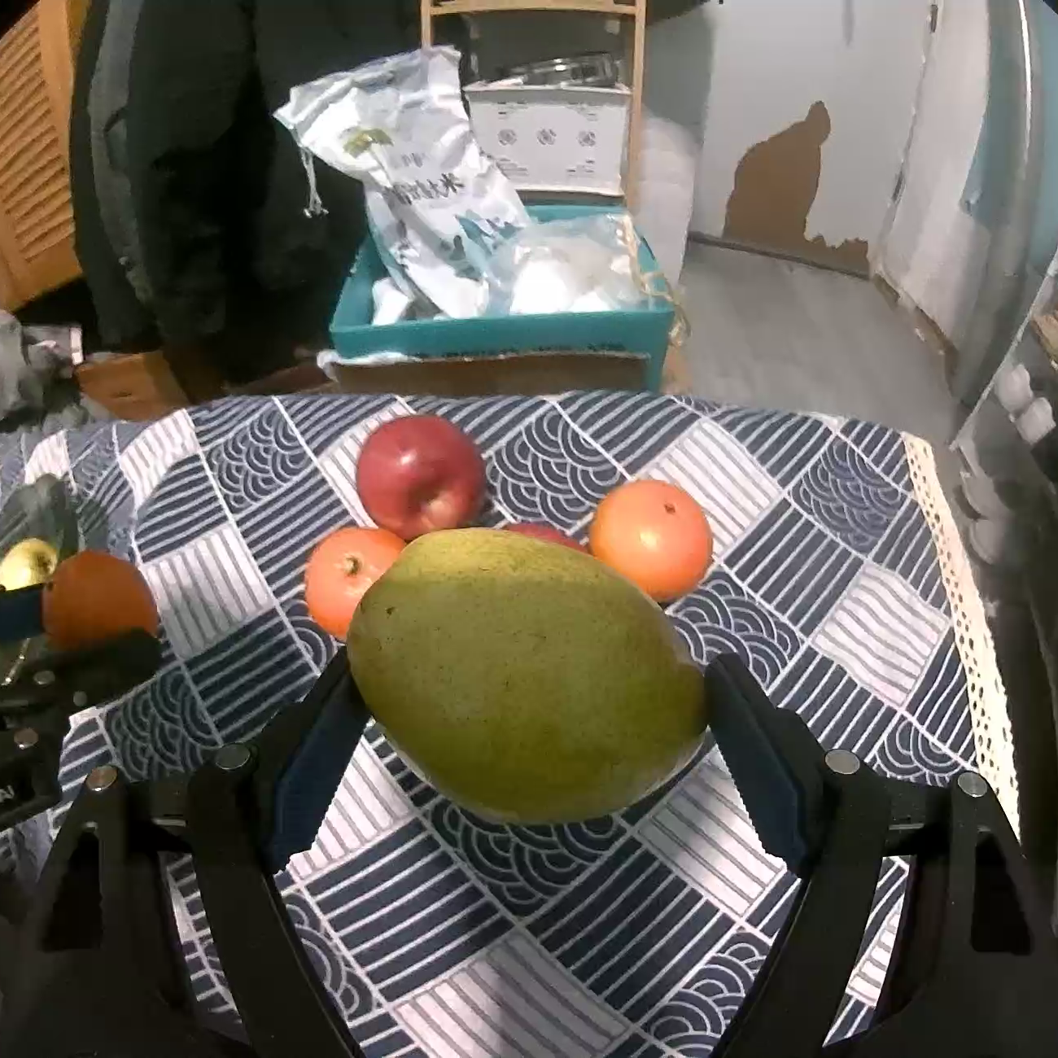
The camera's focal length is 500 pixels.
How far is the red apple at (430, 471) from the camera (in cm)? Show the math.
Actual size ≈ 6.9 cm
Edges: (357, 492), (481, 457)
Apparent size = sqrt((481 - 357)^2 + (492 - 457)^2) = 129 px
Distance from the camera = focal length * actual size / apparent size = 500 * 6.9 / 129 = 26.7 cm
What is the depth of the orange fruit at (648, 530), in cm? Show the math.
Actual size ≈ 6.4 cm
Edges: (604, 498), (705, 571)
Apparent size = sqrt((705 - 604)^2 + (571 - 498)^2) = 125 px
Distance from the camera = focal length * actual size / apparent size = 500 * 6.4 / 125 = 25.6 cm
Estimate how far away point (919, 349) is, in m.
1.097
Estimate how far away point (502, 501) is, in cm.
30.9
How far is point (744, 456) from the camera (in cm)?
31.1
